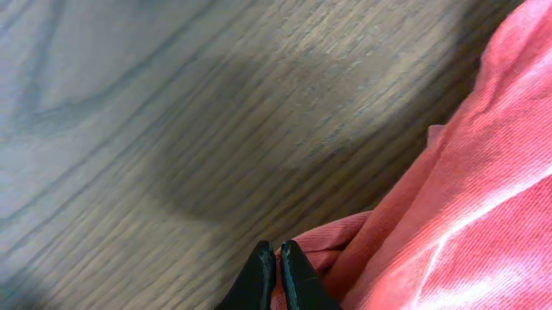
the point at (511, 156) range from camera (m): 0.085
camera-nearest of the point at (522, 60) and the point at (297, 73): point at (522, 60)
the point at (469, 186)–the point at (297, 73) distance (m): 0.080
